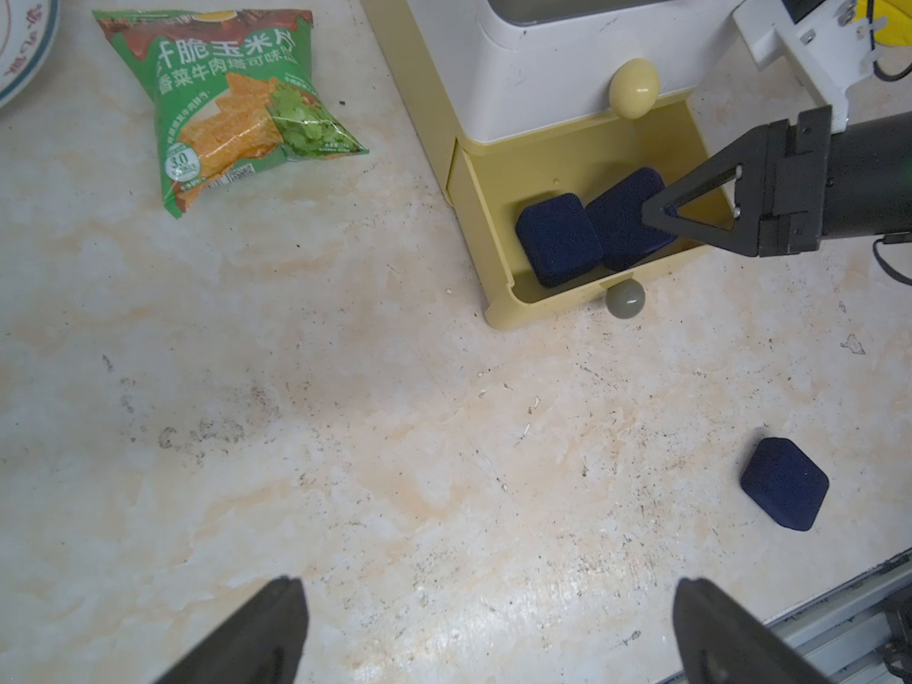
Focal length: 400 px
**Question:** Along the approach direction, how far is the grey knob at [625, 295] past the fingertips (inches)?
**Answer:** About 8.6 in

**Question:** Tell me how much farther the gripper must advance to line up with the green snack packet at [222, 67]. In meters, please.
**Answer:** About 0.226 m

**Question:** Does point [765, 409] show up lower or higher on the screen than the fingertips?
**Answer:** Higher

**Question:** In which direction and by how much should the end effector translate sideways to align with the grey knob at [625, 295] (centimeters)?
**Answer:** 10.8 cm to the right

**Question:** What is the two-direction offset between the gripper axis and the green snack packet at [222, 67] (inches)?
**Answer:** 6.0 in to the left / 5.0 in up

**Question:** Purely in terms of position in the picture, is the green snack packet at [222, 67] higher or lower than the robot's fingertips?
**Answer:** Higher

